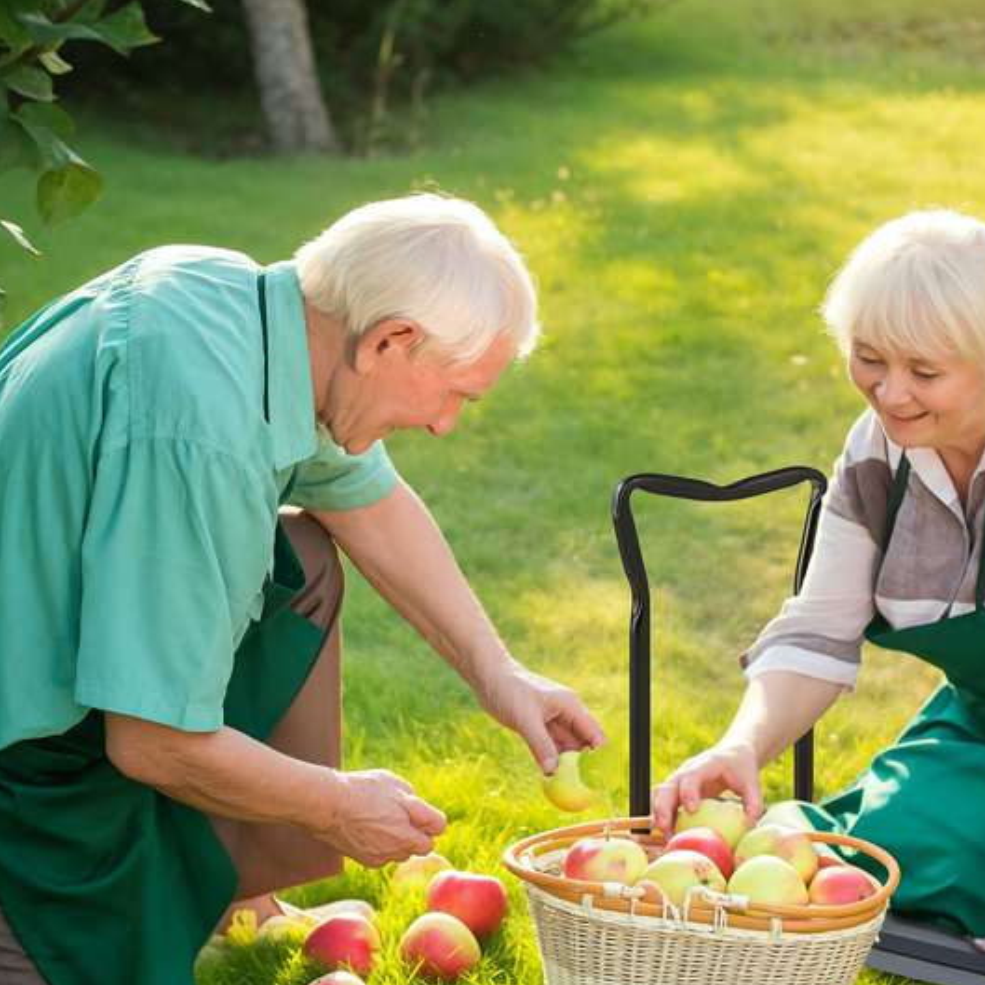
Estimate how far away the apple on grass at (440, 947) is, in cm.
361.1
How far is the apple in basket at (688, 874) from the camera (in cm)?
315.0
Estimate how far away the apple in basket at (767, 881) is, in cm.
314.6
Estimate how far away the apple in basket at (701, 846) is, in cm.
332.8
